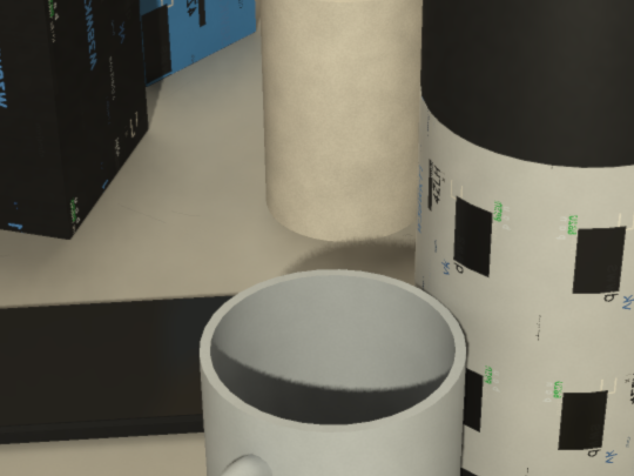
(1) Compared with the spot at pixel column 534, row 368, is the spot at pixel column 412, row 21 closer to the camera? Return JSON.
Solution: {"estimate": false}
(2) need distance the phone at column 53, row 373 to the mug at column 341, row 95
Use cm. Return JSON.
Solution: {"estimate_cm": 15.6}
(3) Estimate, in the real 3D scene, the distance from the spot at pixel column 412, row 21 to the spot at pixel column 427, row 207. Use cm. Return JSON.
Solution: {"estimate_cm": 18.0}
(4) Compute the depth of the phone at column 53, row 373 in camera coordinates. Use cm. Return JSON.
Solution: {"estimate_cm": 61.3}
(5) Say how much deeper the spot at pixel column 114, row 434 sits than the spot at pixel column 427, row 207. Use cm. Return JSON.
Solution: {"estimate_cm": 10.2}
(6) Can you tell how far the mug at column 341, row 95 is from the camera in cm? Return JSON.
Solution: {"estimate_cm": 65.8}
